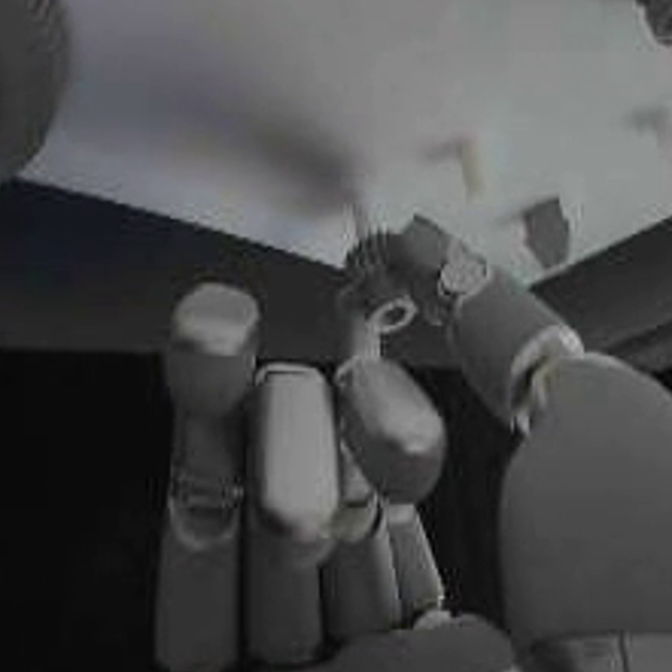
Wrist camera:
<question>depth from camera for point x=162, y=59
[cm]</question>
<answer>8.4</answer>
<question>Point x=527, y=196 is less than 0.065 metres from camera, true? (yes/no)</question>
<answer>no</answer>
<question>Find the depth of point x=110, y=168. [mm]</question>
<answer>108</answer>
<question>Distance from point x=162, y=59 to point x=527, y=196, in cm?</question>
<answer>13.9</answer>
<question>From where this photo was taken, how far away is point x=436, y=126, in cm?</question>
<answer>11.7</answer>
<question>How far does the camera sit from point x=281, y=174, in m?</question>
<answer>0.127</answer>
